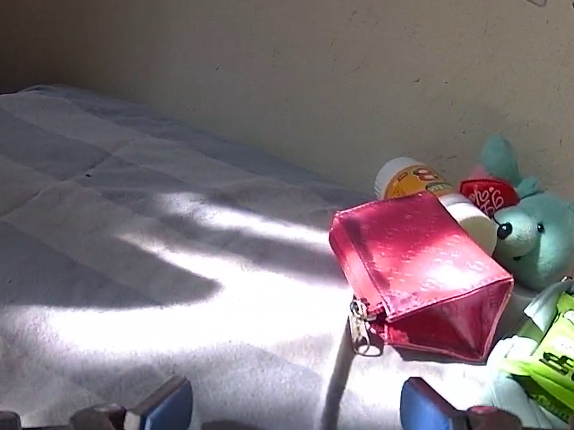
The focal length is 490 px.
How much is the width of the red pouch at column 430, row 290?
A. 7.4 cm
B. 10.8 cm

A.

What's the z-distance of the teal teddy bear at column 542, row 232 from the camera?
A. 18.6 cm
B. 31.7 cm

B.

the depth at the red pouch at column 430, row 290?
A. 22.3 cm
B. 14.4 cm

A.

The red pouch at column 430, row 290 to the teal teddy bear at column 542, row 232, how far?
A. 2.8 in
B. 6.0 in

B.

